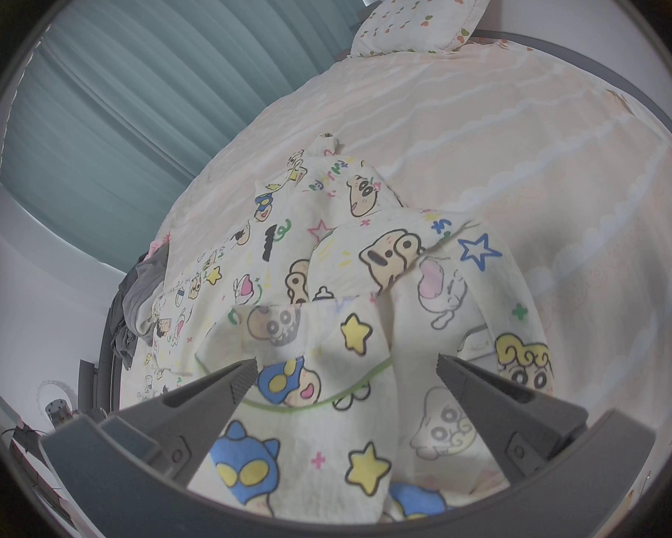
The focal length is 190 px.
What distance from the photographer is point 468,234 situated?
102 mm

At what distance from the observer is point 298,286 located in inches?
5.90

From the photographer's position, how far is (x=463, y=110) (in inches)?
6.01

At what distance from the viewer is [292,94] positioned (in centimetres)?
72.4

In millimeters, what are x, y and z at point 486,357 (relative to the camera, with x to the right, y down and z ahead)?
(79, 47, 79)

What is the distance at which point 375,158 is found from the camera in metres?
0.187

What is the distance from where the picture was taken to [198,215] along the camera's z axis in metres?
0.480

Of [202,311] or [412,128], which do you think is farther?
[202,311]

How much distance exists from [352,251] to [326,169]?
0.104 meters

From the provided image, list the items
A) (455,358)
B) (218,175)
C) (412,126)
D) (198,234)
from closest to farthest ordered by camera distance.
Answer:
(455,358) < (412,126) < (198,234) < (218,175)

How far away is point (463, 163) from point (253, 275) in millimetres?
231

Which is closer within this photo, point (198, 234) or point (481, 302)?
point (481, 302)

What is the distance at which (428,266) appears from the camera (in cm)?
11.1

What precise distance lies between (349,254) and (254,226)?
0.512ft

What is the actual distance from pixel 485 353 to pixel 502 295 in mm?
32

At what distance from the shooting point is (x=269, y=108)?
766mm

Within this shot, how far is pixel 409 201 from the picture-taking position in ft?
0.486

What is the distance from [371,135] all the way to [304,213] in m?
0.152

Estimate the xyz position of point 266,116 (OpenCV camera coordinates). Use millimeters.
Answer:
(-320, -688, 700)

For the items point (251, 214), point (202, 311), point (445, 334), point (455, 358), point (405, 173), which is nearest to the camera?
point (455, 358)

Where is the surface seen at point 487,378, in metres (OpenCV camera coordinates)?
(0.057, 0.042, 0.054)

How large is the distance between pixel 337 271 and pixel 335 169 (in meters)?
0.113
